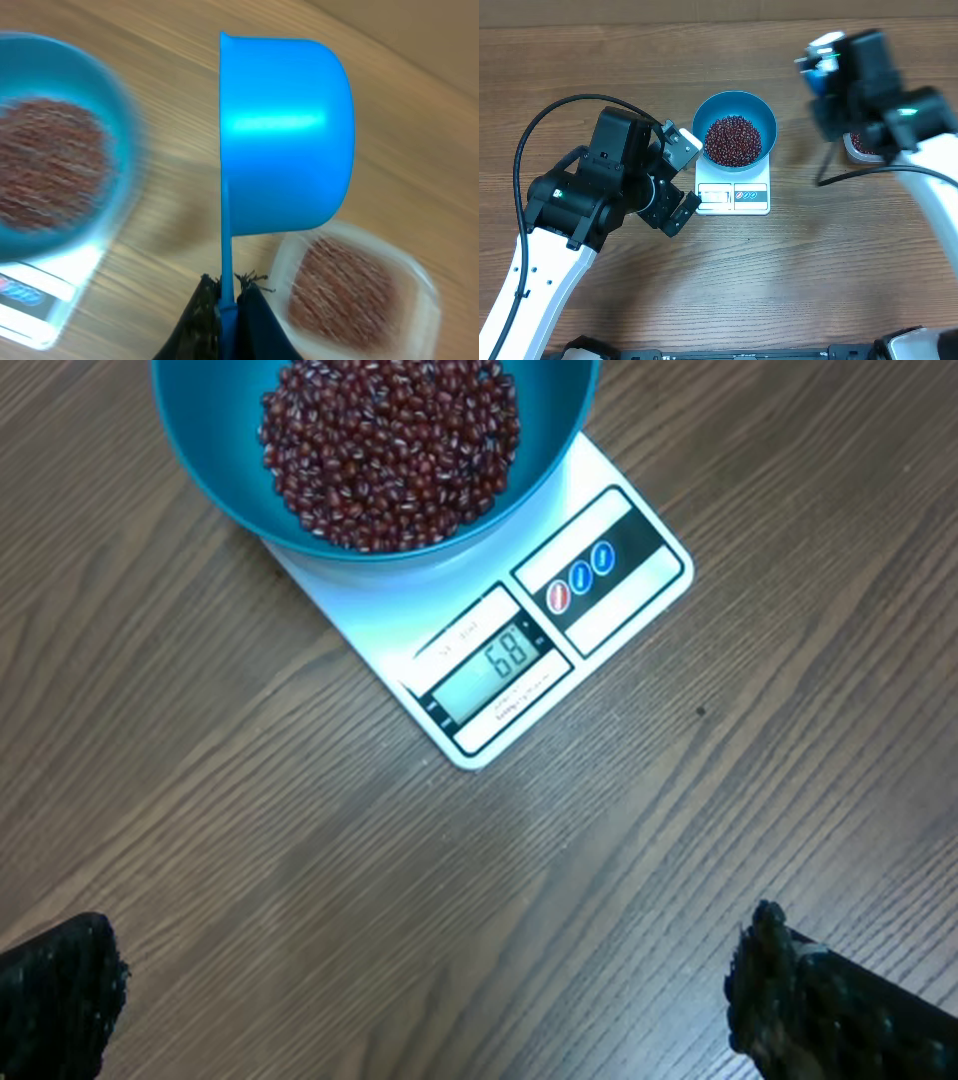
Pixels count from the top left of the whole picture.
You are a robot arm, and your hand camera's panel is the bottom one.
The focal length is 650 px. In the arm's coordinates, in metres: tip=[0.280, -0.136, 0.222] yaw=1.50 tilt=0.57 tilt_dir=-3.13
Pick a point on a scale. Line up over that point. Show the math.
Scale: at (566, 612)
Spot straight below the gripper: (459, 840)
Offset right in the picture ~ 0.051 m
Offset up in the picture ~ 0.110 m
Picture right, in the arm's axes = (cos(yaw), sin(yaw)) = (cos(1.50), sin(1.50)) = (0.071, 0.997)
Picture up, in the arm's axes = (-sin(yaw), cos(yaw)) = (-0.997, 0.071)
Move = offset right * picture right + offset up * picture up = 0.051 * (0.071, 0.997) + 0.110 * (-0.997, 0.071) = (-0.106, 0.059) m
New position = tip + move = (0.280, -0.136) + (-0.106, 0.059) = (0.174, -0.077) m
Distance to move = sqrt((-0.106)**2 + 0.059**2) = 0.121 m
Lined up before moving (within 0.02 m)? 0.121 >= 0.02, so no
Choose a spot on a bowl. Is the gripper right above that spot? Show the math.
Bowl: at (214, 480)
Spot straight below the gripper: (459, 840)
Offset right in the picture ~ -0.094 m
Offset up in the picture ~ 0.143 m
Picture right, in the arm's axes = (cos(yaw), sin(yaw)) = (cos(1.50), sin(1.50)) = (0.071, 0.997)
Picture up, in the arm's axes = (-sin(yaw), cos(yaw)) = (-0.997, 0.071)
Move = offset right * picture right + offset up * picture up = -0.094 * (0.071, 0.997) + 0.143 * (-0.997, 0.071) = (-0.149, -0.084) m
New position = tip + move = (0.280, -0.136) + (-0.149, -0.084) = (0.131, -0.220) m
Distance to move = sqrt((-0.149)**2 + (-0.084)**2) = 0.171 m
Lined up (within 0.02 m)? 0.171 >= 0.02, so no
